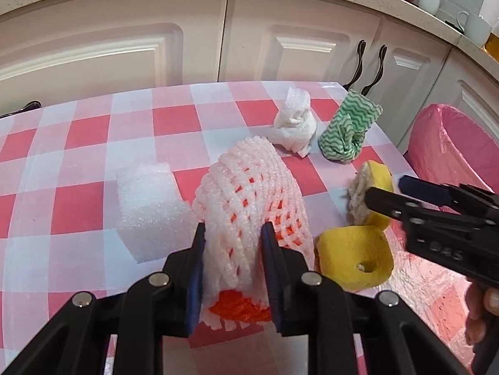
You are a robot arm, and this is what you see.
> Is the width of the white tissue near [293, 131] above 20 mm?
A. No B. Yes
B
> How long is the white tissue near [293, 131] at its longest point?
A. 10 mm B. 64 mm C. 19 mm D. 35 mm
B
